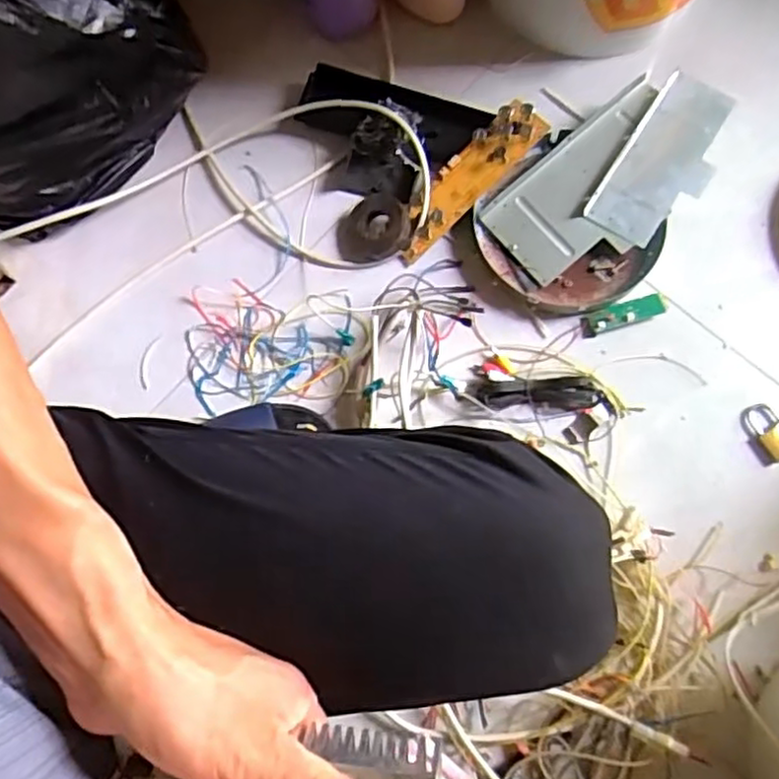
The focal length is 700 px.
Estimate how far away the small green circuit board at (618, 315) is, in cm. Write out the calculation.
Endpoints: (580, 327), (665, 302)
Physical size ≈ 9.2 cm
Size in pixels = √((665 − 580)² + (327 − 302)²) = 89 px
Distance from the camera = focal length × physical size ÷ size in pixels = 700 × 9.2 ÷ 89 = 72.4 cm
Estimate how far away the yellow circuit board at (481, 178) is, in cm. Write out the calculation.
Endpoints: (539, 115), (402, 258)
Physical size ≈ 21.2 cm
Size in pixels = √((539 − 402)² + (258 − 115)²) = 198 px
Distance from the camera = focal length × physical size ÷ size in pixels = 700 × 21.2 ÷ 198 = 74.9 cm
